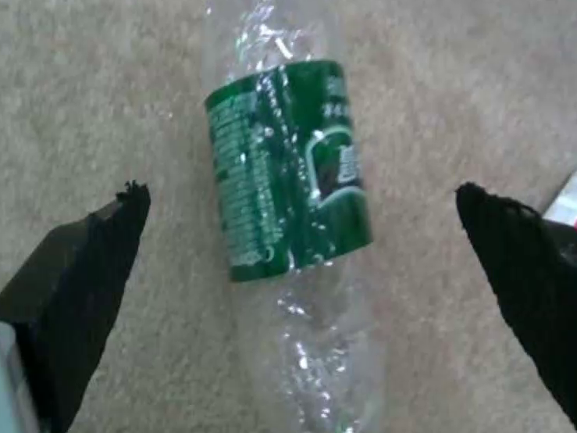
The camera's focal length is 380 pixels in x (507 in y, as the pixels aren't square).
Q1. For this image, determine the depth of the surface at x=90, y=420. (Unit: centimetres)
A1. 15.8 centimetres.

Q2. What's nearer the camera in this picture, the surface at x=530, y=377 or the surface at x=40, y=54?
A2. The surface at x=40, y=54.

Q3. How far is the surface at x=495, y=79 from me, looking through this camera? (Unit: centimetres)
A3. 25.1 centimetres.

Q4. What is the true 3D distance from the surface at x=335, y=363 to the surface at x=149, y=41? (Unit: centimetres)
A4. 15.0 centimetres.

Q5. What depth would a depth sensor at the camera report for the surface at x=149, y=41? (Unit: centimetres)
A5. 19.1 centimetres.

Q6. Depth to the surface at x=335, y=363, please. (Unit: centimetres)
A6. 17.4 centimetres.

